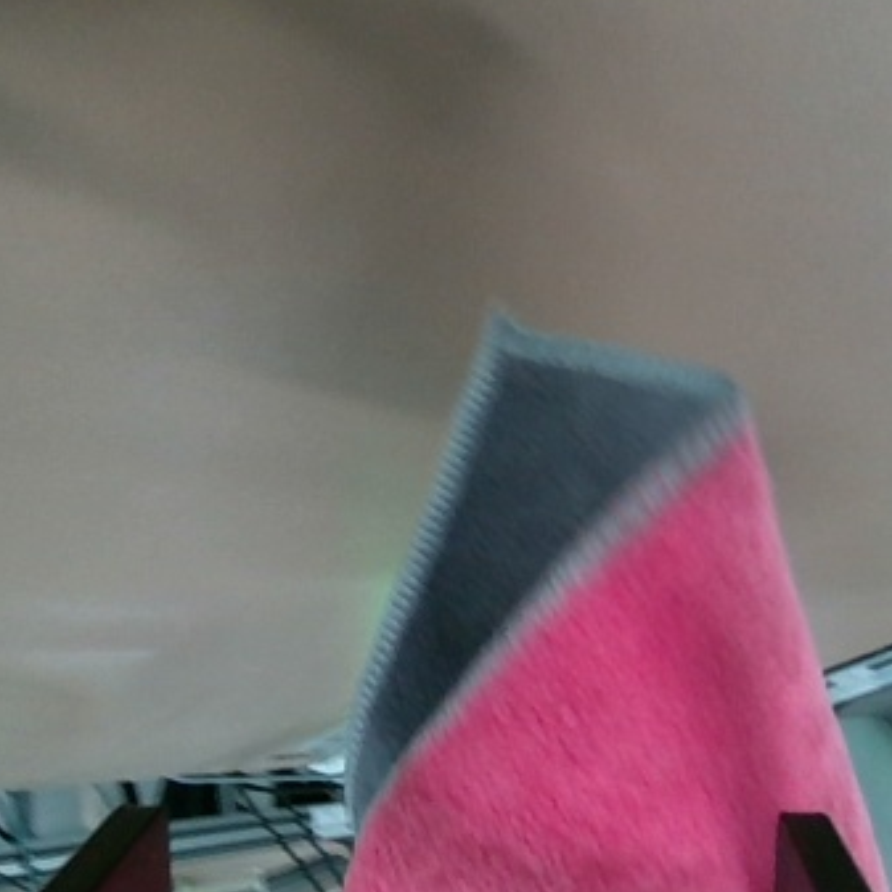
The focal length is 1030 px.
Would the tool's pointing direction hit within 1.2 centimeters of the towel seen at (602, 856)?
no
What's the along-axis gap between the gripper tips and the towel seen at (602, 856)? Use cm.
In the pointing direction, the distance still to close between the jaws and the towel seen at (602, 856) is 1.4 centimeters.
